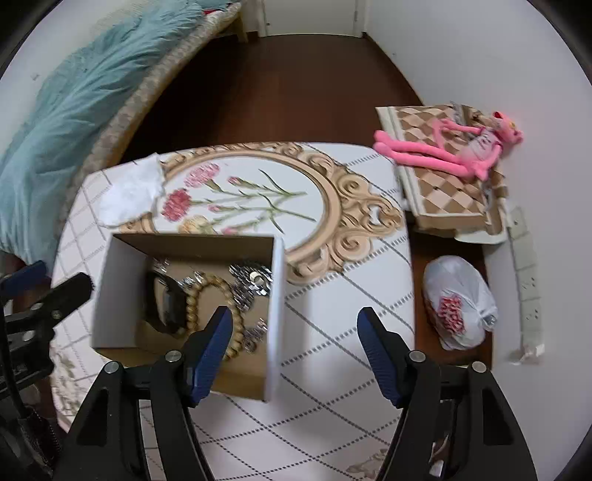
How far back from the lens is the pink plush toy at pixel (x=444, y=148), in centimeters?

~55.2 centimetres.

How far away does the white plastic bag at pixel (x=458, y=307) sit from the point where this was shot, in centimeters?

~45.6 centimetres.

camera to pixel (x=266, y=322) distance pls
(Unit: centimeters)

~21.3 centimetres.

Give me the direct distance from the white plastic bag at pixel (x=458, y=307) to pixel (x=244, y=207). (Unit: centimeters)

~55.0 centimetres.

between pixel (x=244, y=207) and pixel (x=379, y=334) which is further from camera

Pixel (x=244, y=207).

